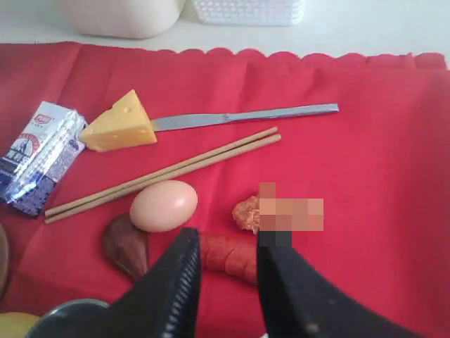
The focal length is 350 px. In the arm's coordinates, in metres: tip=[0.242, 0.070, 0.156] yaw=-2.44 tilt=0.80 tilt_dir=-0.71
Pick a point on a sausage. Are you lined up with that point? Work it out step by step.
Sausage: at (235, 255)
Spot straight below the gripper: (255, 289)
Error right in the picture: about -0.014 m
Error up in the picture: about 0.022 m
Picture right, in the arm's axes = (cos(yaw), sin(yaw)) = (cos(-2.44), sin(-2.44)) = (-0.764, -0.645)
Picture up, in the arm's axes = (-sin(yaw), cos(yaw)) = (0.645, -0.764)
Move = error right * picture right + error up * picture up = -0.014 * (-0.764, -0.645) + 0.022 * (0.645, -0.764) = (0.025, -0.008) m
Goal = tip + move = (0.242, 0.070) + (0.025, -0.008) = (0.267, 0.062) m
Length of the move = sqrt(0.025^2 + (-0.008)^2) = 0.026 m
Lined up (within 0.02 m)? 0.026 >= 0.02, so no
